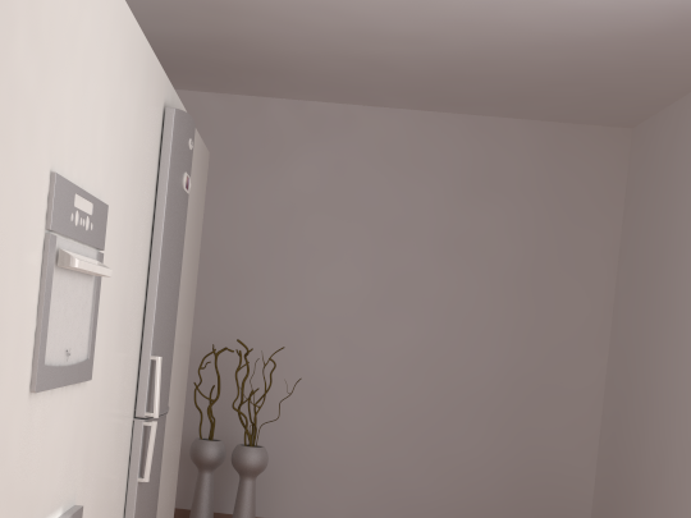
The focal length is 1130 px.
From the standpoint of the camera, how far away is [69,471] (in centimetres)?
274

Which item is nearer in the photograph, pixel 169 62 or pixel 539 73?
pixel 539 73

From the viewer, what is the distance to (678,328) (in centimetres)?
538

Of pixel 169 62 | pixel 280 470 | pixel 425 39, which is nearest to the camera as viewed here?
pixel 425 39

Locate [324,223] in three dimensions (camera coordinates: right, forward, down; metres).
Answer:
(-0.12, 6.52, -0.20)

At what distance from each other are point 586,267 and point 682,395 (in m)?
1.47

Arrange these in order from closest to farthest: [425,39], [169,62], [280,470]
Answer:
[425,39] < [169,62] < [280,470]

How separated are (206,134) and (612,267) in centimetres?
241

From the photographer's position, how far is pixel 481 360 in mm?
6504

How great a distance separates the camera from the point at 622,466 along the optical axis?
5988mm

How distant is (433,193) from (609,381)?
143cm

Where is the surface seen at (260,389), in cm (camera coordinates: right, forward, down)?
(-49, 645, 75)

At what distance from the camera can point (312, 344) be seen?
21.3 ft

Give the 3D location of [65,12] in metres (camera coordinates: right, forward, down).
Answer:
(-0.57, 2.31, -0.50)

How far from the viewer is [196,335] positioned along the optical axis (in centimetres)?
646

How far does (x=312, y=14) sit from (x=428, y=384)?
249 cm

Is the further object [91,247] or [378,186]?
[378,186]

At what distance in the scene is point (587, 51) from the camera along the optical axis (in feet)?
16.6

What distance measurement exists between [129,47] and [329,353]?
3614mm

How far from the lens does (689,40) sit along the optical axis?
15.6 ft

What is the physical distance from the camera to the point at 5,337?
2042mm

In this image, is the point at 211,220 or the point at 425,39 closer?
the point at 425,39

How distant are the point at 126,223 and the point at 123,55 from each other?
508 mm
